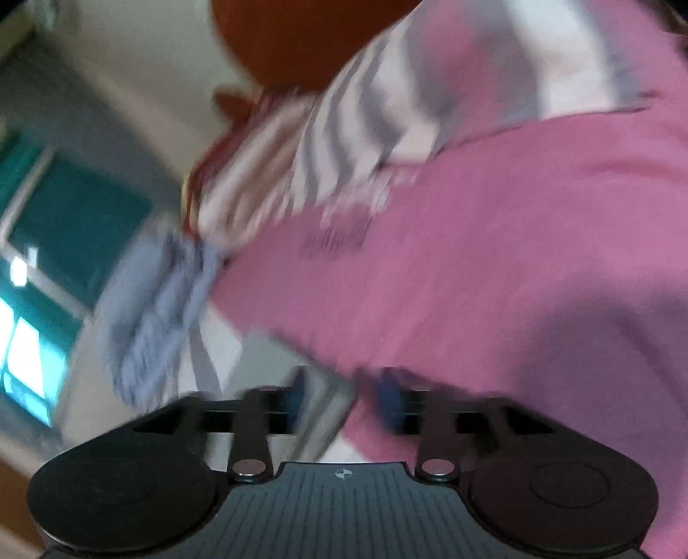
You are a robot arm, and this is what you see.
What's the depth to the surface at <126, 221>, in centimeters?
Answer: 145.3
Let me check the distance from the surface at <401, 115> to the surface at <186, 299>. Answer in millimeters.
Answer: 729
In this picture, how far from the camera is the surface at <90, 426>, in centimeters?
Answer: 127.9
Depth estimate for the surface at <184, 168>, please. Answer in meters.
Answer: 1.539
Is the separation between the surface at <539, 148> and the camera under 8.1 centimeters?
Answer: Nope
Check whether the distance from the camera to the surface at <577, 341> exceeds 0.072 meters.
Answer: Yep
